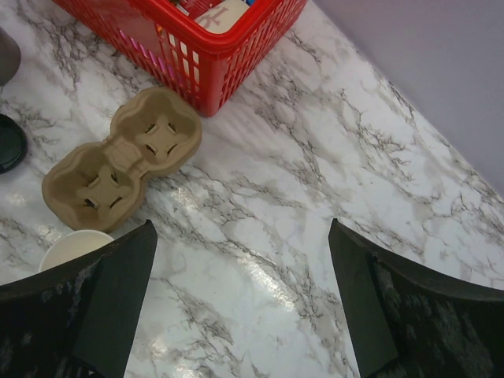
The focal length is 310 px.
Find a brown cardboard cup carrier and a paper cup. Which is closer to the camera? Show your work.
Brown cardboard cup carrier: pixel (93, 189), depth ≈ 42.4 cm
Paper cup: pixel (83, 242), depth ≈ 33.7 cm
Depths: 33.7 < 42.4
Closer to the camera: paper cup
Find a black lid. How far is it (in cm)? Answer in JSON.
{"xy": [12, 138], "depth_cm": 43.8}
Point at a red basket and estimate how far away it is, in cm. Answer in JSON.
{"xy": [137, 24], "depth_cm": 33.2}
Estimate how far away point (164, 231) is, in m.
0.452
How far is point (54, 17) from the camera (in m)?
0.490
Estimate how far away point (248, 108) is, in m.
0.508
